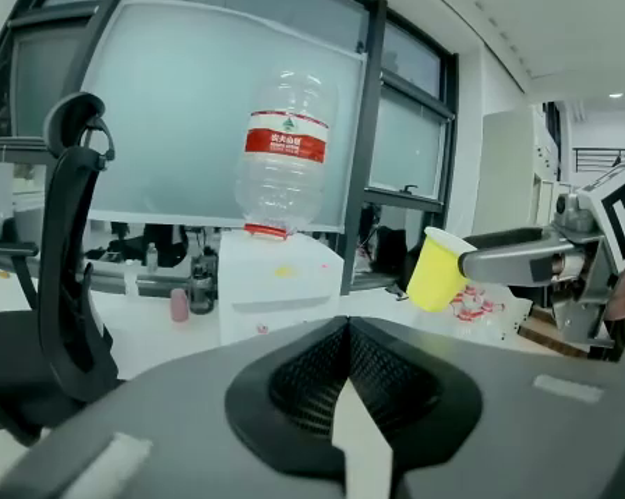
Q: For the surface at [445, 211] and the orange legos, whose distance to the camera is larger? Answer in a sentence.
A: No orange legos in view, so I can't say.
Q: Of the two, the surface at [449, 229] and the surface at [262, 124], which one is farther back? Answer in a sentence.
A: Between the surface at [262, 124] and the surface at [449, 229], the one that lies farther from the camera is the surface at [449, 229].
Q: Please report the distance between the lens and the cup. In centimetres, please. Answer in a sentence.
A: From where the picture was taken, the cup is about 18.9 cm away.
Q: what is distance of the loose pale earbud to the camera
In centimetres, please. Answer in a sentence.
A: I can't spot any loose pale earbud.
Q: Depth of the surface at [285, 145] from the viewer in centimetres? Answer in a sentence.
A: Looking through the camera, the surface at [285, 145] is about 43.3 cm away.
